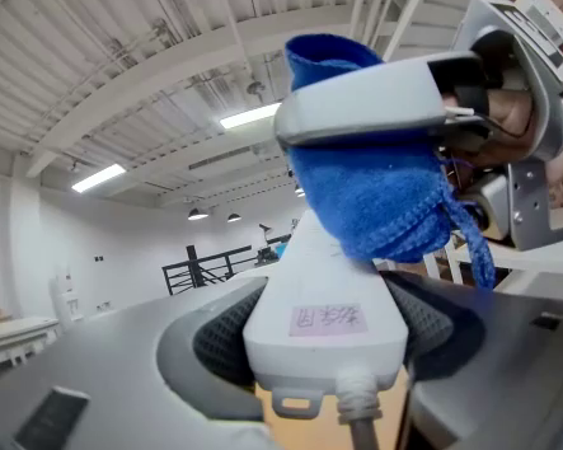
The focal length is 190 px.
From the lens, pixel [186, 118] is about 2205 millimeters away.
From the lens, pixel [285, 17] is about 1022 millimeters away.
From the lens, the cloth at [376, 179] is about 85 millimeters away.
